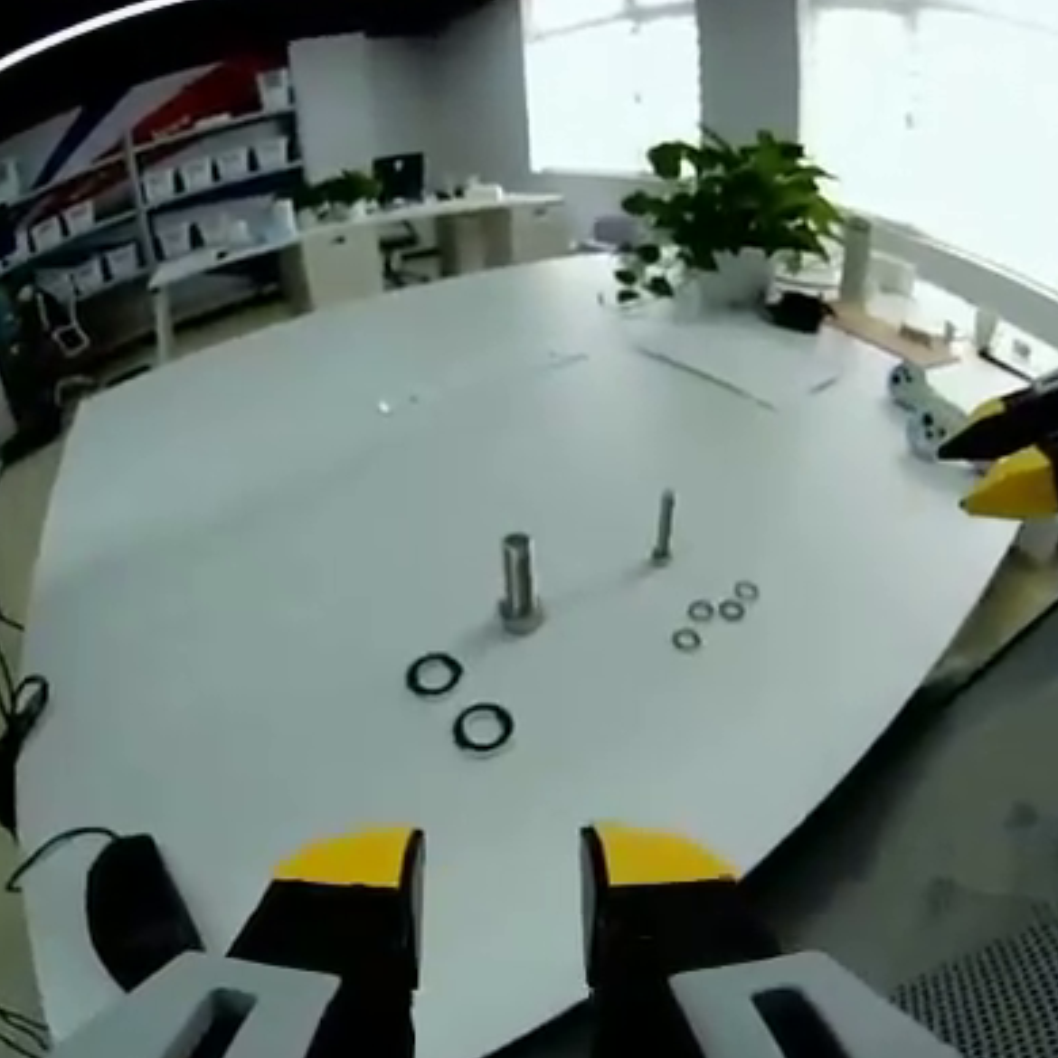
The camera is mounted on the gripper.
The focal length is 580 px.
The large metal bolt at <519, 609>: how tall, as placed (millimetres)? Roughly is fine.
64

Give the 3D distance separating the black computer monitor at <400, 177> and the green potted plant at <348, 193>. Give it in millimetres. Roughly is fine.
614

